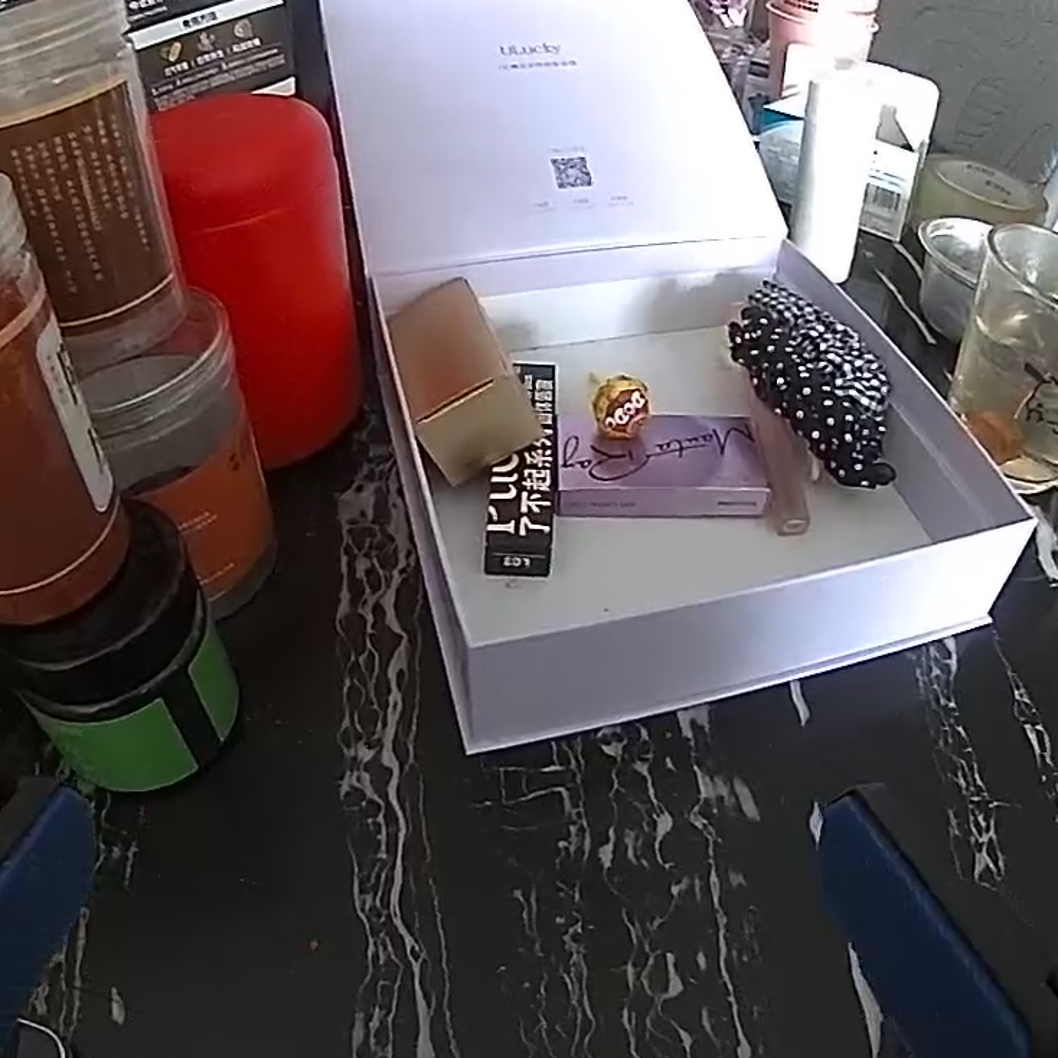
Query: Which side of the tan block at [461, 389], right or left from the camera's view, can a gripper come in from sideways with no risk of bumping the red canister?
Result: right
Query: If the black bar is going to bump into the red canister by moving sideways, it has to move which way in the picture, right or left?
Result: left
